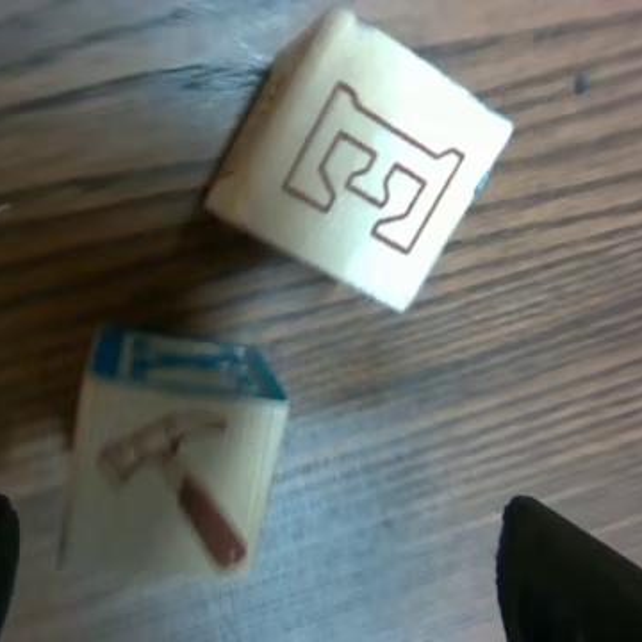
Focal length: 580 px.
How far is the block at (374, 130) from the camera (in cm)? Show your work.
Real size ≈ 2.9 cm
Opposite edges: (302, 260), (416, 57)
Apparent size = √((416 − 302)² + (260 − 57)²) = 233 px
Depth = focal length × real size ÷ apparent size = 580 × 2.9 ÷ 233 = 7.2 cm
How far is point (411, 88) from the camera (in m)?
0.074
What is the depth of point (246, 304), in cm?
10.9
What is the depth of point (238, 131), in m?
0.101
